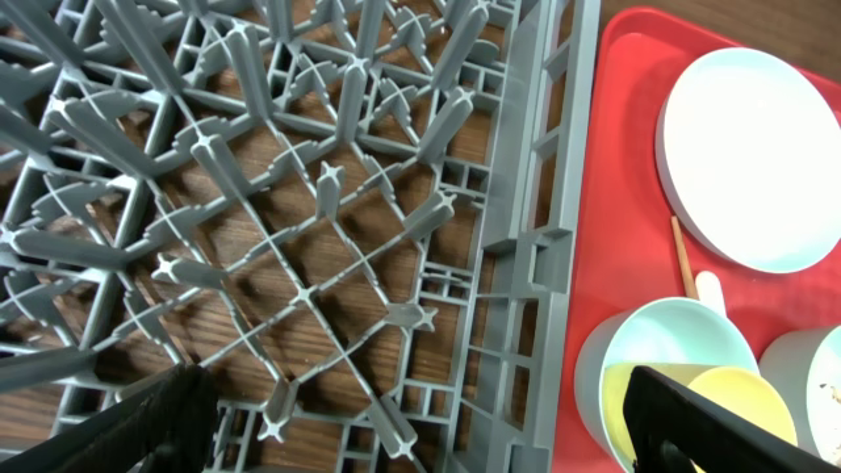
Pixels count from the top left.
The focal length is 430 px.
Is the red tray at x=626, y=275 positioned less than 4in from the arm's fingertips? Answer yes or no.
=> No.
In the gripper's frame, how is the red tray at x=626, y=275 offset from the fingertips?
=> Right by 5.9in, then down by 3.5in, then forward by 7.8in.
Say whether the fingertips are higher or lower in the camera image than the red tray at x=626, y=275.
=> Lower.
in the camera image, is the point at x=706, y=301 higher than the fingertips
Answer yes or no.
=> Yes.
